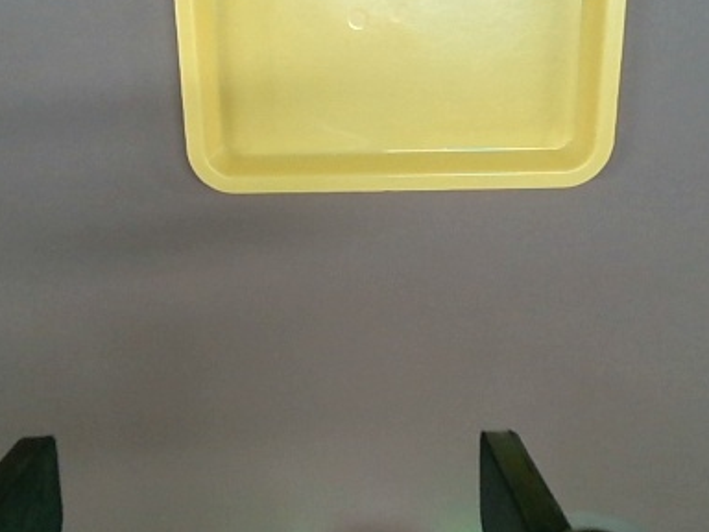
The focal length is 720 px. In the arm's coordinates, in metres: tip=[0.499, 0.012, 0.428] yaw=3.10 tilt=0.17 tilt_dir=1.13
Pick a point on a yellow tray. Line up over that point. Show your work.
Yellow tray: pixel (403, 8)
Where the gripper would land: (335, 114)
Gap right in the image: about 0.054 m
Gap up in the image: about 0.083 m
Image right, in the arm's axes = (cos(yaw), sin(yaw)) = (cos(3.10), sin(3.10)) = (-0.999, 0.042)
Image up, in the arm's axes = (-sin(yaw), cos(yaw)) = (-0.042, -0.999)
Move = gap right * image right + gap up * image up = 0.054 * (-0.999, 0.042) + 0.083 * (-0.042, -0.999) = (-0.057, -0.081) m
New position = tip + move = (0.499, 0.012) + (-0.057, -0.081) = (0.442, -0.069) m
Distance to move = sqrt((-0.057)^2 + (-0.081)^2) = 0.099 m
Lined up before the move (within 0.02 m)? 0.099 >= 0.02, so no
